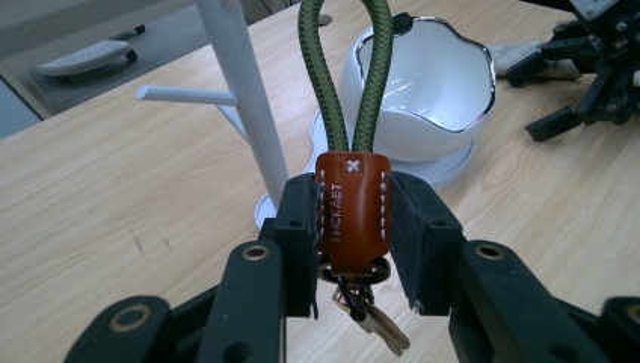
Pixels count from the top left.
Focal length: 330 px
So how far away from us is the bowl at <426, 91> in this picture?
About 33.2 cm.
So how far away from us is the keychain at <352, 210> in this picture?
About 9.4 cm.
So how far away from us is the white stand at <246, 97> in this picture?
About 18.6 cm.
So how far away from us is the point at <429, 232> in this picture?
About 7.4 cm.
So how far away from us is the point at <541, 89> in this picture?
About 38.1 cm.
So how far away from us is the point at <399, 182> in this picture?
About 9.6 cm.
